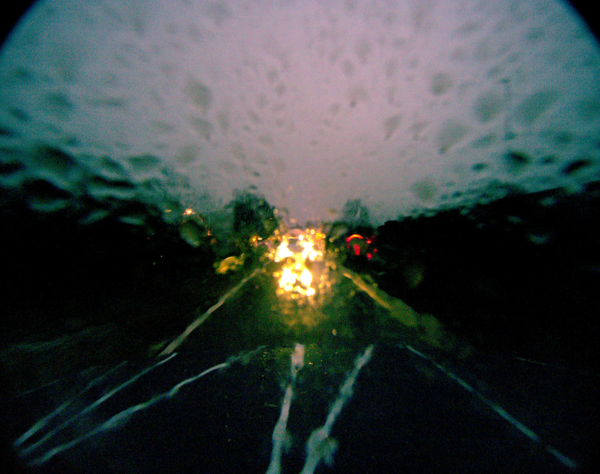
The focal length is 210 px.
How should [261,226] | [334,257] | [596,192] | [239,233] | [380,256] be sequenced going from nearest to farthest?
[596,192]
[334,257]
[239,233]
[261,226]
[380,256]

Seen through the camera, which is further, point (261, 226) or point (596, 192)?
point (261, 226)

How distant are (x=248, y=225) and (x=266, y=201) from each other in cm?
339

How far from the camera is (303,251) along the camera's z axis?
471 inches

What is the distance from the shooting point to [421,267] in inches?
743

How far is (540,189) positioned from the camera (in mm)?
9760

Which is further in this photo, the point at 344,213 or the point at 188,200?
the point at 188,200

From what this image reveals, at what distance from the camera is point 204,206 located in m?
18.1

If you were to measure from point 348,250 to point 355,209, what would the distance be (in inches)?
85.3

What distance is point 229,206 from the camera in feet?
76.3

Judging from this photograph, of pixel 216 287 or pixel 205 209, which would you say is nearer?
pixel 216 287

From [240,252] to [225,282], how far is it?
668 cm

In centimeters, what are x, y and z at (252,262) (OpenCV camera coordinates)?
(-306, 148, 1330)

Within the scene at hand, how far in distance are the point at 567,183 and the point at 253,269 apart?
1443cm

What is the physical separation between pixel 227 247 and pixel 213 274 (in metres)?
4.11

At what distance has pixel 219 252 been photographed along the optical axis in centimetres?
1051

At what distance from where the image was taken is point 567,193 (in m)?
8.65

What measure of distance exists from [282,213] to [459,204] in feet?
84.0

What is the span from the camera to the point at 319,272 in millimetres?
9396

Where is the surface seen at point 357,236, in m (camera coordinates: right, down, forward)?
(2.85, -0.16, 10.66)

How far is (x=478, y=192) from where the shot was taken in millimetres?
52141

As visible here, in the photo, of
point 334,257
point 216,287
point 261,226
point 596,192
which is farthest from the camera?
point 261,226

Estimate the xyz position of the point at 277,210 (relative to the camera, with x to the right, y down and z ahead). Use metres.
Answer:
(-3.98, -4.95, 35.60)
